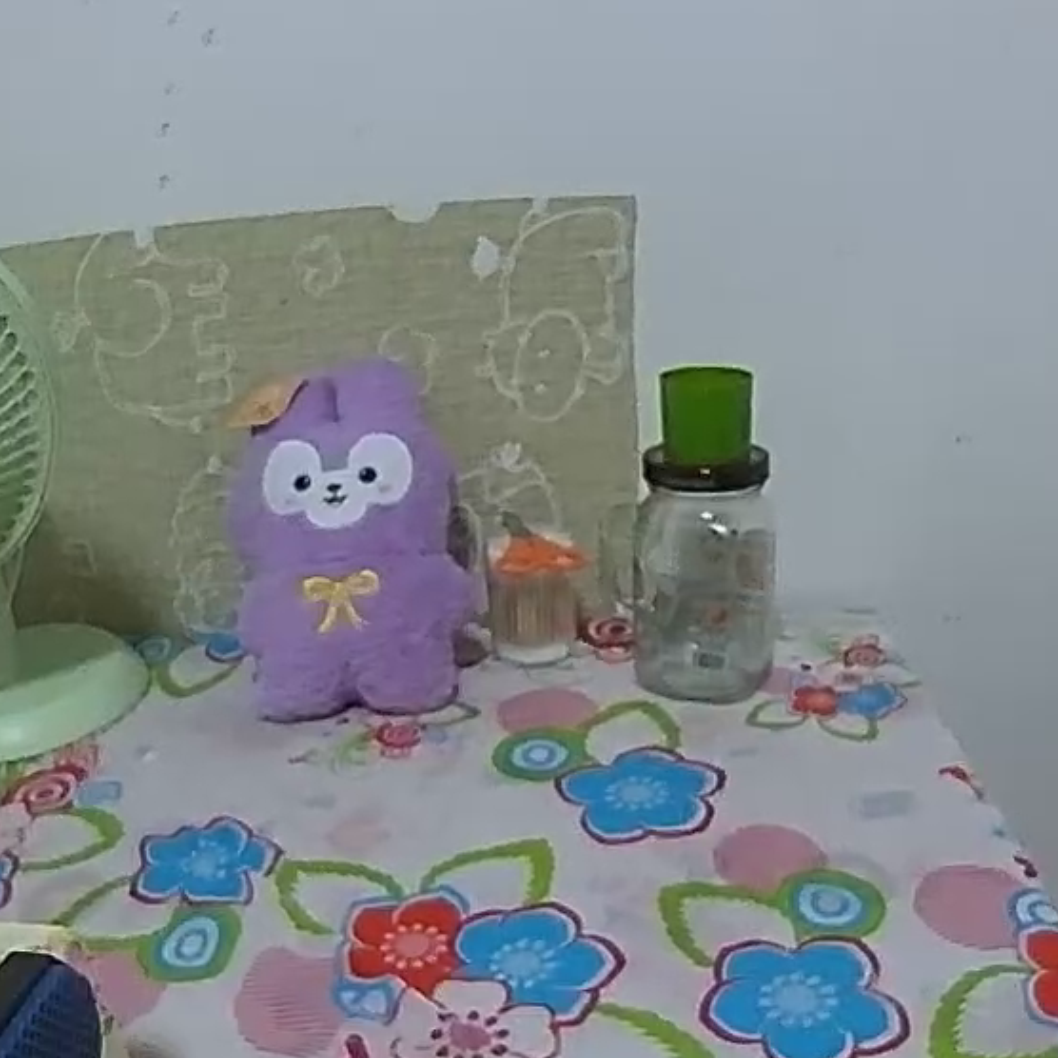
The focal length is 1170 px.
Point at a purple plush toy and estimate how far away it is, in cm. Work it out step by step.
Location: (360, 594)
Edge pixels: (237, 548), (448, 531)
Size in pixels = sqrt((448 - 237)**2 + (548 - 531)**2) = 212 px
True size ~ 12.9 cm
Depth = focal length * true size / size in pixels = 1170 * 12.9 / 212 = 71.2 cm
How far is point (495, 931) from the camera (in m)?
0.493
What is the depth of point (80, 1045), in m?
0.105
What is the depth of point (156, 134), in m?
0.679
